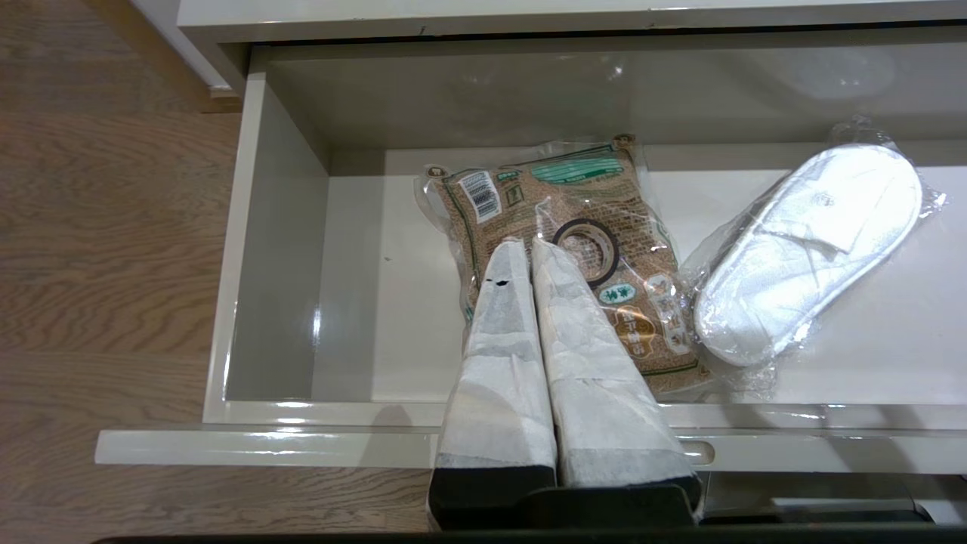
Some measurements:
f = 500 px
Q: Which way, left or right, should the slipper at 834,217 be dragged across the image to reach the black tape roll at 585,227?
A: left
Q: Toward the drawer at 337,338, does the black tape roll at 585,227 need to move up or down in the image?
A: down
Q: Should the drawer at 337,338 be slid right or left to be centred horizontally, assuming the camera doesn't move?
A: right
